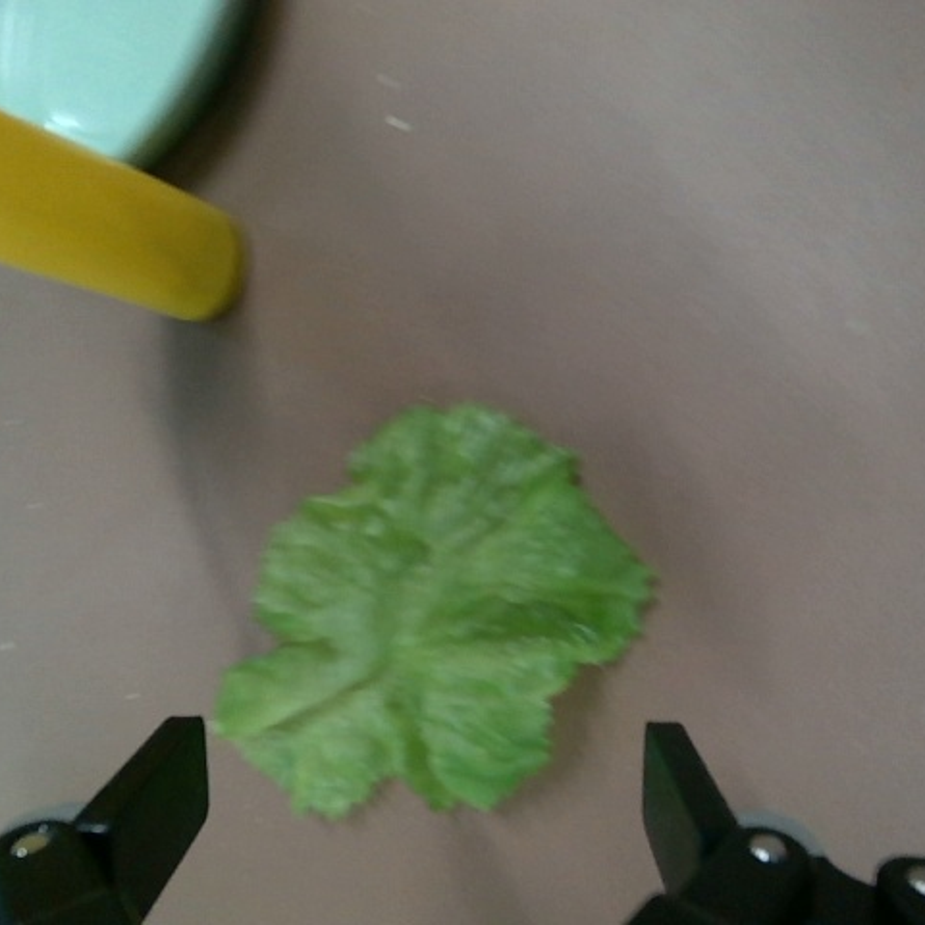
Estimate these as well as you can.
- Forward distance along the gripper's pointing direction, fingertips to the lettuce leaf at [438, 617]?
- 0.063m.
